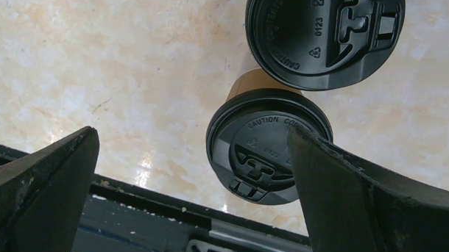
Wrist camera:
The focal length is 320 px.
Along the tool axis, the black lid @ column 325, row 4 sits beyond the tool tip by 66 millimetres.
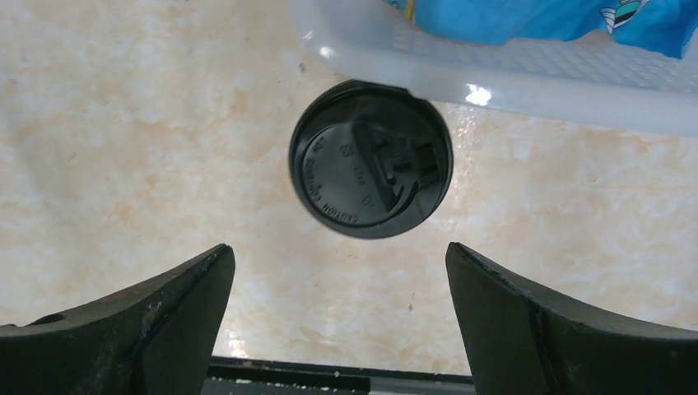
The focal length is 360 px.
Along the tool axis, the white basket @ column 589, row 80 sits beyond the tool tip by 64 millimetres.
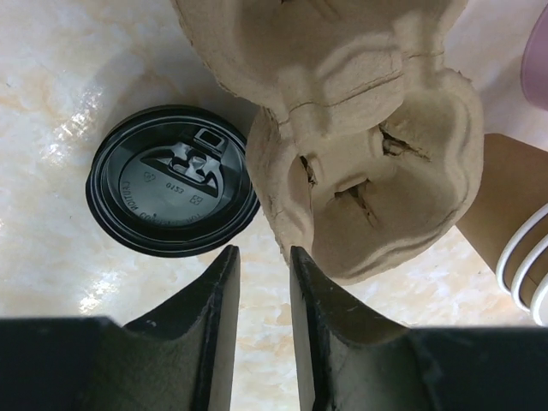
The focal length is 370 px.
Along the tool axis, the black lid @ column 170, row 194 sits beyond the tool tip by 60 millimetres.
